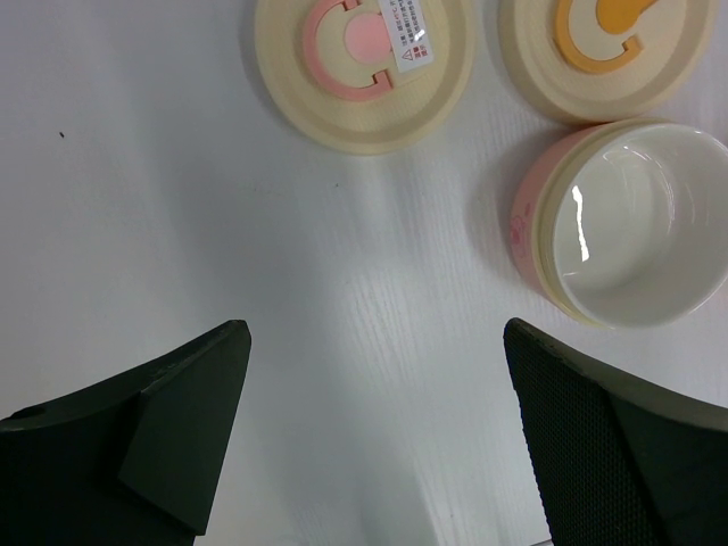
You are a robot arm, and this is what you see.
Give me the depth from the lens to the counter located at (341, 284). 275 mm.
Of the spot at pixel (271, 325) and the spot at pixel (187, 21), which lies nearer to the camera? The spot at pixel (187, 21).
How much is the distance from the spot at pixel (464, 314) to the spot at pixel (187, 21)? 231 mm.
